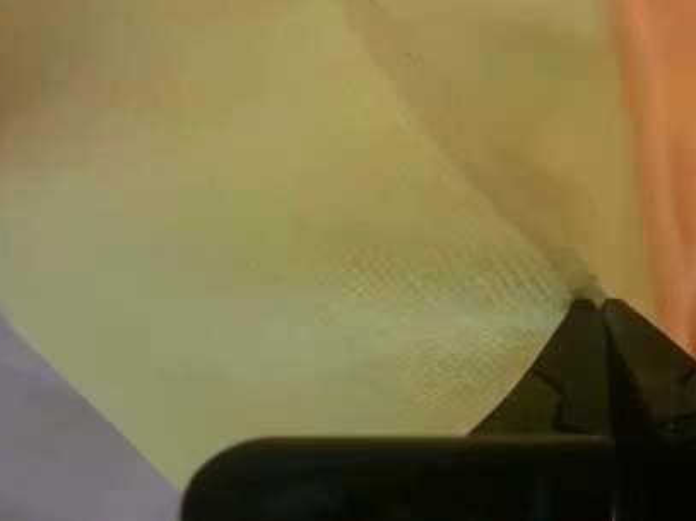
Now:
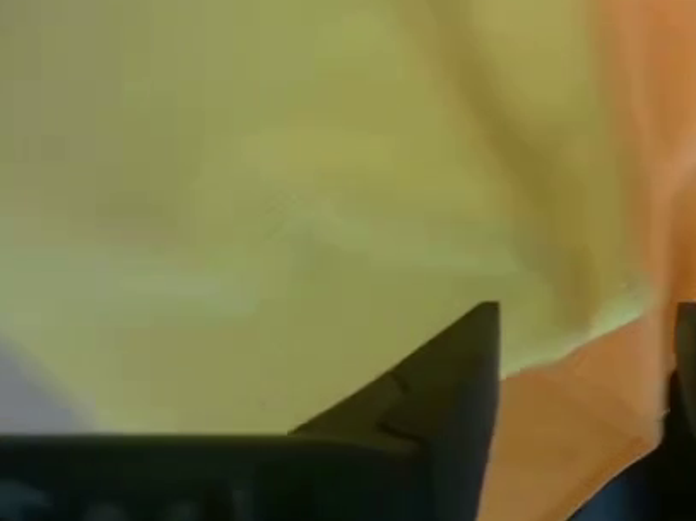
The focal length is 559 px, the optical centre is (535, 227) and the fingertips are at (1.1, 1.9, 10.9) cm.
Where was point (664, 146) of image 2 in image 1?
[689, 254]
